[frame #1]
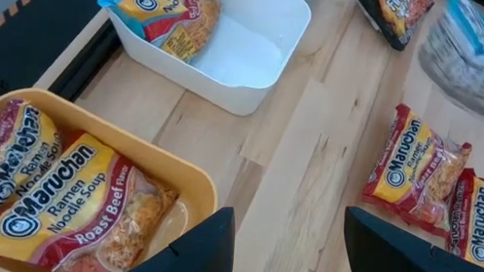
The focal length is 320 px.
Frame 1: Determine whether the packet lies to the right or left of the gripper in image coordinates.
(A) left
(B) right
(B)
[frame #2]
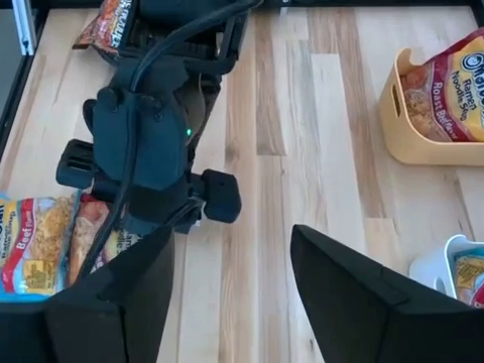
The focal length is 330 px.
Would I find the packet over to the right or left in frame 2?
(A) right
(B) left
(A)
